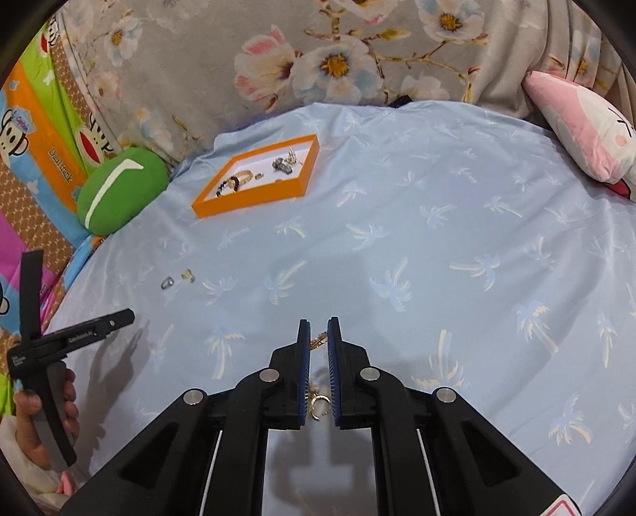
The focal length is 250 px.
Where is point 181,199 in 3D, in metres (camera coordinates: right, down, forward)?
(-0.324, -0.158, 0.498)

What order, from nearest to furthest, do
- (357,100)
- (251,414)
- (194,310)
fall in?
(251,414), (194,310), (357,100)

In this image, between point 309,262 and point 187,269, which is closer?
point 309,262

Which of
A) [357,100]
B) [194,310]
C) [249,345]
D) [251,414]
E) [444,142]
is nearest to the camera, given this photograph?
[251,414]

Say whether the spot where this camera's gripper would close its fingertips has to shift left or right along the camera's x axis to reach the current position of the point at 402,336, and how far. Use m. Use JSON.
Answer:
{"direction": "right", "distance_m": 0.059}

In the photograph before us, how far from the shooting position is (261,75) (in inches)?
18.12

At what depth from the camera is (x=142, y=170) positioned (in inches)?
23.10

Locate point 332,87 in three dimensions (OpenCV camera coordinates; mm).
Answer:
(31, -441, 488)

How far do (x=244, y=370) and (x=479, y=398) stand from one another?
175mm

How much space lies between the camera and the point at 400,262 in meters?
0.215

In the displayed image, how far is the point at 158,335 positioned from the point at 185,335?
46mm

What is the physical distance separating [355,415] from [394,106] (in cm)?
66.7

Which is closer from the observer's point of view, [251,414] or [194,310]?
[251,414]

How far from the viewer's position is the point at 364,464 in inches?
4.38

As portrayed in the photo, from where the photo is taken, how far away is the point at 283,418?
6.4 cm

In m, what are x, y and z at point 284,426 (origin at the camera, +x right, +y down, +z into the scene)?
(-0.011, 0.050, 0.065)

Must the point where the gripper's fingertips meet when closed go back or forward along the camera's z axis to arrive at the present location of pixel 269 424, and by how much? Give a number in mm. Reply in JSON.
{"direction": "back", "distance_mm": 65}

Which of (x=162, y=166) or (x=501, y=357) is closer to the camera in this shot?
(x=501, y=357)

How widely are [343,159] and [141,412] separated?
45.2 cm

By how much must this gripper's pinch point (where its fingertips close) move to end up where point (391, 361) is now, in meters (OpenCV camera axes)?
(0.048, 0.029, 0.028)

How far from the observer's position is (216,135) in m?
0.610

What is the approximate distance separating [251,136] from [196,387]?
58.3cm

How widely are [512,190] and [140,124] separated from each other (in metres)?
0.941

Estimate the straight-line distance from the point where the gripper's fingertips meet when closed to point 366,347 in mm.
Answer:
56

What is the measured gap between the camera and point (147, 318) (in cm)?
25.2

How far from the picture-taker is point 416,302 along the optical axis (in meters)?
0.183

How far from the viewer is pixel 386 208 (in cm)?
27.8
